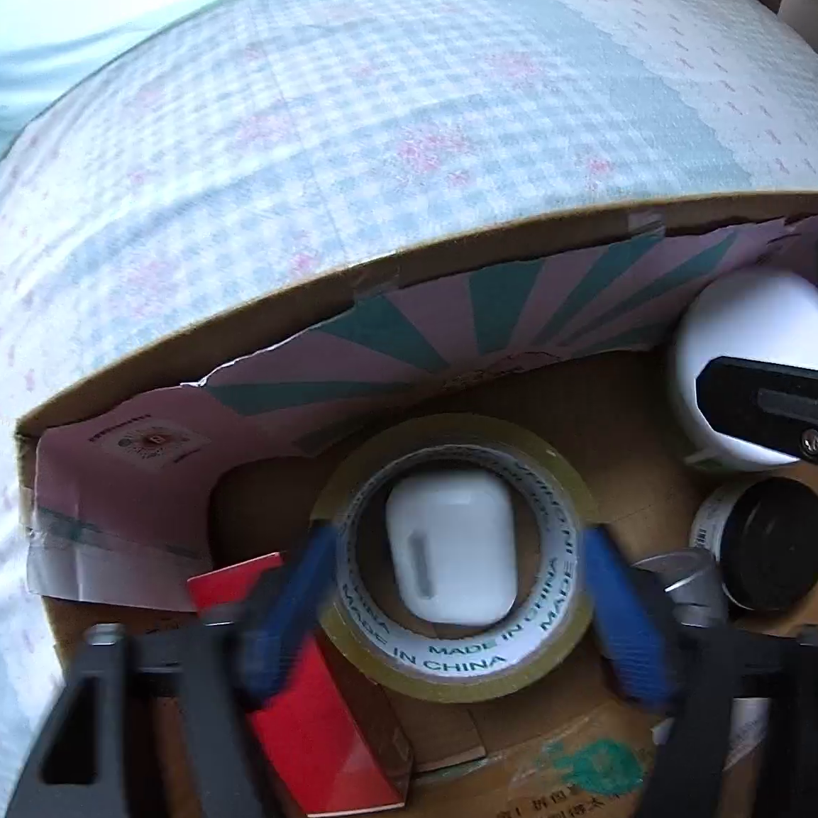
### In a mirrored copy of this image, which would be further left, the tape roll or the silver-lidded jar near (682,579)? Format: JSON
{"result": "the silver-lidded jar"}

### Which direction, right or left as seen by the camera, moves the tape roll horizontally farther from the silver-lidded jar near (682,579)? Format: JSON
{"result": "left"}

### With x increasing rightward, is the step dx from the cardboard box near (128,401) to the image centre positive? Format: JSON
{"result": "yes"}

